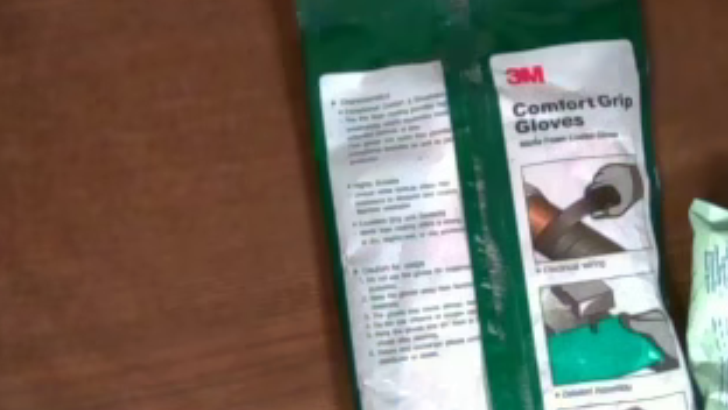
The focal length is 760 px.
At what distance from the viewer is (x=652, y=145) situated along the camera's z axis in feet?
1.003

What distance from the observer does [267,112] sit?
12.47 inches

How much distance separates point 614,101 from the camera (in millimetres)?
300

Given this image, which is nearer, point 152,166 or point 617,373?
point 617,373

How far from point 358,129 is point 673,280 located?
0.470ft

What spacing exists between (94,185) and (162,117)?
0.127ft

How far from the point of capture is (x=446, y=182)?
29.9 centimetres

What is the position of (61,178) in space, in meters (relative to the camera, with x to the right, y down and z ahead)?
(-0.123, -0.011, 0.315)

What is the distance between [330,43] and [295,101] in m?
0.028

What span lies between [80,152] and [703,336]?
25.8 cm

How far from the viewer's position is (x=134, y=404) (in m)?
0.304

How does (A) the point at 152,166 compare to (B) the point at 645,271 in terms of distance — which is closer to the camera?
(B) the point at 645,271

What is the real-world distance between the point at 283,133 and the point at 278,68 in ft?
0.091

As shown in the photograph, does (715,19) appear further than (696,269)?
Yes

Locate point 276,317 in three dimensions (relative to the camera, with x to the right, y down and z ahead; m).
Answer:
(-0.035, 0.046, 0.307)

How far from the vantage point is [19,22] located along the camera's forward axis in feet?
1.057

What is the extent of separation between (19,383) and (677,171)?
281mm

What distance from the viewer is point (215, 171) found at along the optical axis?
31.4cm

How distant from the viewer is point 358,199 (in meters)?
0.299

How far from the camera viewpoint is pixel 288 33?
1.051 ft

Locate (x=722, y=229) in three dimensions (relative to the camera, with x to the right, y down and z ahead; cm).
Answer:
(13.5, 0.9, 28.0)
